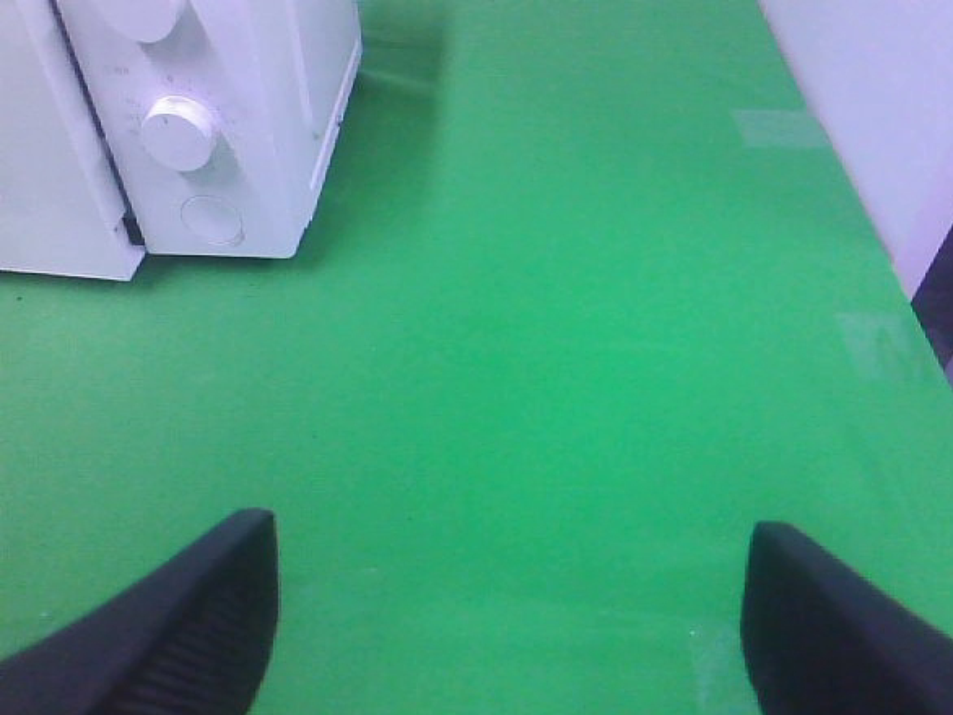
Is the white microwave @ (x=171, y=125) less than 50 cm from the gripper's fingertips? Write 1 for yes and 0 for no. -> 1
